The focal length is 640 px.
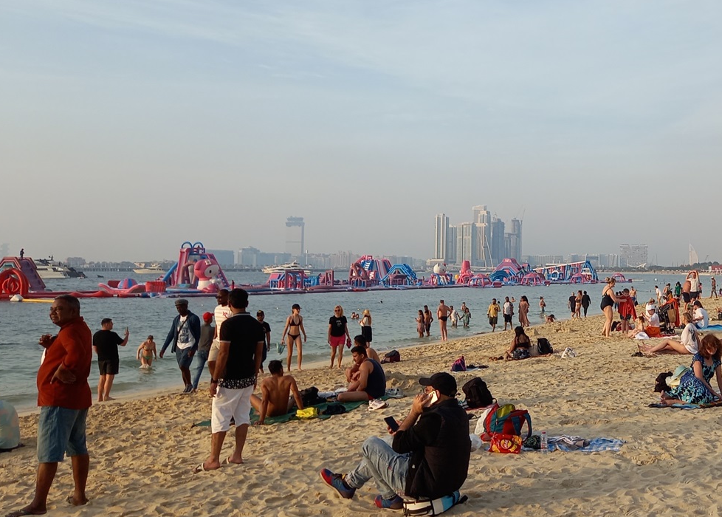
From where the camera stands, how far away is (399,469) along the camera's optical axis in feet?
13.4

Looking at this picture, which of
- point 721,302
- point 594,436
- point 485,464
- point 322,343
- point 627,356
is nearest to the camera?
point 485,464

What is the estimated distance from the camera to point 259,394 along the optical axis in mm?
8166

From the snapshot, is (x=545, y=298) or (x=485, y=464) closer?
(x=485, y=464)

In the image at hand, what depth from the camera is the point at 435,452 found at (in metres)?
3.91

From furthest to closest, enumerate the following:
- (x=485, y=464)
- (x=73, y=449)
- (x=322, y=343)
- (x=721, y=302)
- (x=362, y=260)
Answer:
(x=362, y=260), (x=721, y=302), (x=322, y=343), (x=485, y=464), (x=73, y=449)

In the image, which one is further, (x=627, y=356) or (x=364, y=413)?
(x=627, y=356)

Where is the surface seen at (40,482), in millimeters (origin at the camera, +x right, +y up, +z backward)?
(-2056, -1440, -4110)

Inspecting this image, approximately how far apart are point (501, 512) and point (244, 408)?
210cm

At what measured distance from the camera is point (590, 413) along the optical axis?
7.05 m

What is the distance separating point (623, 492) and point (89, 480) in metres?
4.00

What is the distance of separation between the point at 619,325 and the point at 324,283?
5535 centimetres

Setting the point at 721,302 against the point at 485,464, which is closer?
the point at 485,464

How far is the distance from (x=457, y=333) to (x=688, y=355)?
42.6ft

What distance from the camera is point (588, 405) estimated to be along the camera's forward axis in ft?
24.5

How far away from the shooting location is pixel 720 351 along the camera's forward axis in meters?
7.30

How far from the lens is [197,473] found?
5.11 meters

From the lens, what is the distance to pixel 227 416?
5.04 m

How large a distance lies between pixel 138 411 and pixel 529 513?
238 inches

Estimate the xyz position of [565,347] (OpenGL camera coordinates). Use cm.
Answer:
(434, -189, -1387)

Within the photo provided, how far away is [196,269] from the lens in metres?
54.7

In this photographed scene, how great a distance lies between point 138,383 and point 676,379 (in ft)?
31.0

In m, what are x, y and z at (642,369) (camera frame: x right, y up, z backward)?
(4.38, -1.73, -10.23)
